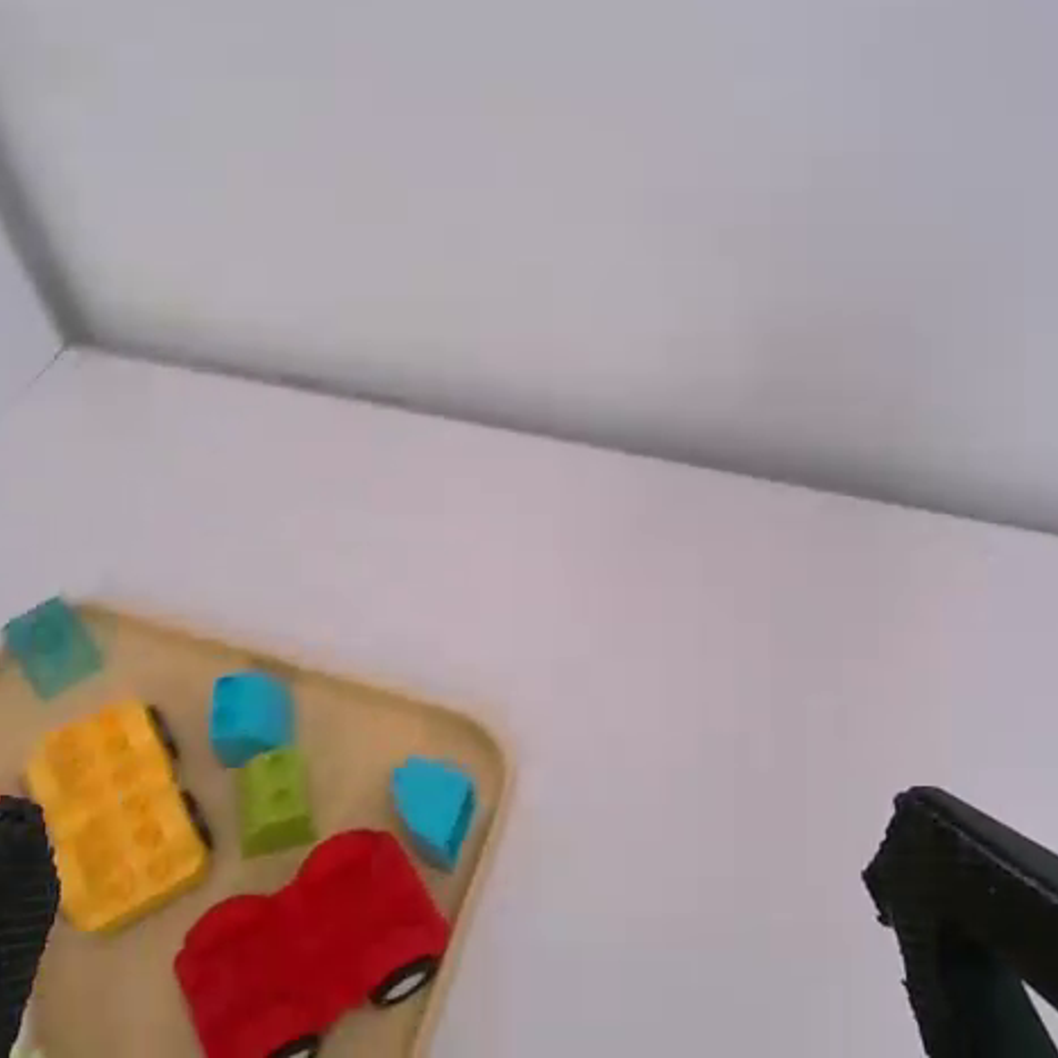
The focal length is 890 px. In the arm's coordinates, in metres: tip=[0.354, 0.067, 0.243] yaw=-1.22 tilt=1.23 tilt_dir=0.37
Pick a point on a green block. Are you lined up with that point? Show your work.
Green block: at (279, 803)
Spot straight below the gripper: below the picture
Offset right in the picture: about -0.092 m
Offset up in the picture: about 0.129 m
Picture right, in the arm's axes = (cos(yaw), sin(yaw)) = (cos(-1.22), sin(-1.22)) = (0.344, -0.939)
Picture up, in the arm's axes = (-sin(yaw), cos(yaw)) = (0.939, 0.344)
Move = offset right * picture right + offset up * picture up = -0.092 * (0.344, -0.939) + 0.129 * (0.939, 0.344) = (0.089, 0.131) m
Goal = tip + move = (0.354, 0.067) + (0.089, 0.131) = (0.443, 0.198) m
Length of the move = sqrt(0.089^2 + 0.131^2) = 0.158 m
Lined up (within 0.02 m)? 0.158 >= 0.02, so no
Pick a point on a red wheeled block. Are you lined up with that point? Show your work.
Red wheeled block: at (313, 948)
Spot straight below the gripper: below the picture
Offset right in the picture: about -0.073 m
Offset up in the picture: about 0.073 m
Picture right, in the arm's axes = (cos(yaw), sin(yaw)) = (cos(-1.22), sin(-1.22)) = (0.344, -0.939)
Picture up, in the arm's axes = (-sin(yaw), cos(yaw)) = (0.939, 0.344)
Move = offset right * picture right + offset up * picture up = -0.073 * (0.344, -0.939) + 0.073 * (0.939, 0.344) = (0.043, 0.094) m
Goal = tip + move = (0.354, 0.067) + (0.043, 0.094) = (0.397, 0.161) m
Length of the move = sqrt(0.043^2 + 0.094^2) = 0.103 m
Lined up (within 0.02 m)? 0.103 >= 0.02, so no
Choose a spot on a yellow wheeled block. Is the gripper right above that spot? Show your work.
Yellow wheeled block: at (109, 812)
Spot straight below the gripper: below the picture
Offset right in the picture: about -0.165 m
Offset up in the picture: about 0.128 m
Picture right, in the arm's axes = (cos(yaw), sin(yaw)) = (cos(-1.22), sin(-1.22)) = (0.344, -0.939)
Picture up, in the arm's axes = (-sin(yaw), cos(yaw)) = (0.939, 0.344)
Move = offset right * picture right + offset up * picture up = -0.165 * (0.344, -0.939) + 0.128 * (0.939, 0.344) = (0.063, 0.199) m
Goal = tip + move = (0.354, 0.067) + (0.063, 0.199) = (0.417, 0.266) m
Length of the move = sqrt(0.063^2 + 0.199^2) = 0.209 m
Lined up (within 0.02 m)? 0.209 >= 0.02, so no
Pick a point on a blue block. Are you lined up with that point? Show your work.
Blue block: at (252, 714)
Spot straight below the gripper: below the picture
Offset right in the picture: about -0.109 m
Offset up in the picture: about 0.170 m
Picture right, in the arm's axes = (cos(yaw), sin(yaw)) = (cos(-1.22), sin(-1.22)) = (0.344, -0.939)
Picture up, in the arm's axes = (-sin(yaw), cos(yaw)) = (0.939, 0.344)
Move = offset right * picture right + offset up * picture up = -0.109 * (0.344, -0.939) + 0.170 * (0.939, 0.344) = (0.122, 0.161) m
Goal = tip + move = (0.354, 0.067) + (0.122, 0.161) = (0.476, 0.228) m
Length of the move = sqrt(0.122^2 + 0.161^2) = 0.202 m
Lined up (within 0.02 m)? 0.202 >= 0.02, so no
